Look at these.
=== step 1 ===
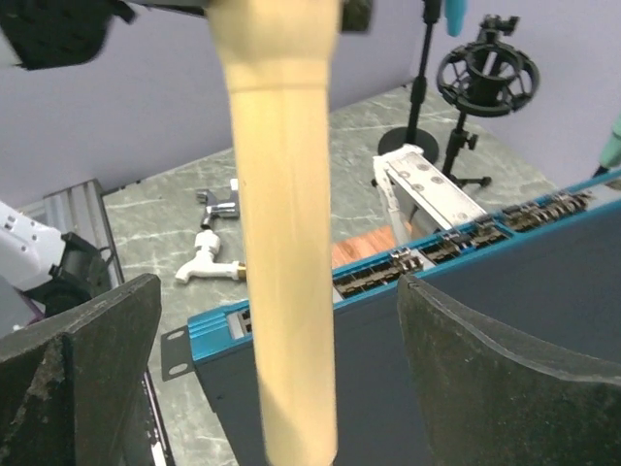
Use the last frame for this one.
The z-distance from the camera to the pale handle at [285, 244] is 14.8 cm.
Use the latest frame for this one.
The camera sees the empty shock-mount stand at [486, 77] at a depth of 40.4 cm.
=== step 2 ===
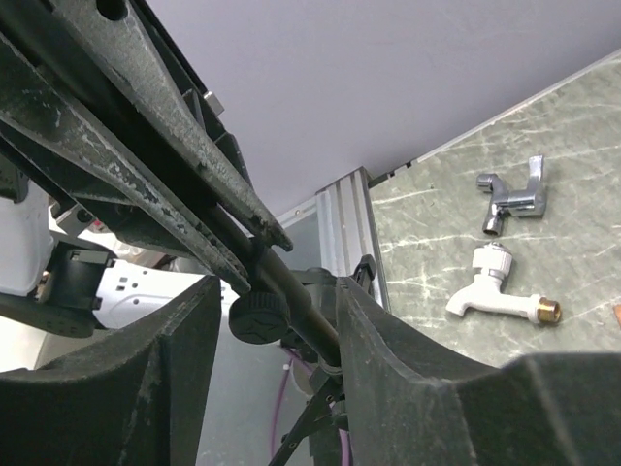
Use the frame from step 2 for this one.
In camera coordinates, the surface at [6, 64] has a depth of 10.4 cm.
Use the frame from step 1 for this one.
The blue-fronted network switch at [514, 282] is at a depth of 30.3 cm.
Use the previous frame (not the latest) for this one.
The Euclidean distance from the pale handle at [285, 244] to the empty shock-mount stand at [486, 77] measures 34.6 cm.
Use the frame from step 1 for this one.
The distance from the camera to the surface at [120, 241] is 67.9 cm.
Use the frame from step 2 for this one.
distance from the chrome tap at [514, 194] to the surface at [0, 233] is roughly 50.2 cm
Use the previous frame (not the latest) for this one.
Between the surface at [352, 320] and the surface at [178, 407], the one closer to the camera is the surface at [352, 320].
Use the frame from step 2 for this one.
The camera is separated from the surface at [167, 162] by 11.3 cm.
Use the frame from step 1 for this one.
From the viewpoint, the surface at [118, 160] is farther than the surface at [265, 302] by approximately 60.7 cm.
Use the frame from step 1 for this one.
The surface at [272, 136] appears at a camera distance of 13.7 cm.
